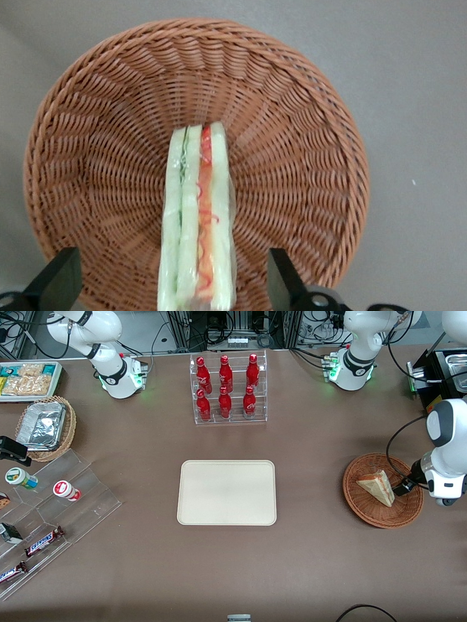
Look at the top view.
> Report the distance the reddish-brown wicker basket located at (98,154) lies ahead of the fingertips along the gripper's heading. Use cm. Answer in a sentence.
Along the tool axis, the reddish-brown wicker basket located at (98,154) sits beyond the tool tip by 16 cm.
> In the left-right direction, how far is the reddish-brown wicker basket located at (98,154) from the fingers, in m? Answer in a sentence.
I need to move sideways to line up with the reddish-brown wicker basket located at (98,154), and the move is 0.09 m left.
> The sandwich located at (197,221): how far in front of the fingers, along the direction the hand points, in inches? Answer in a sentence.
The fingertips would draw even with the sandwich located at (197,221) after a forward move of 3 in.
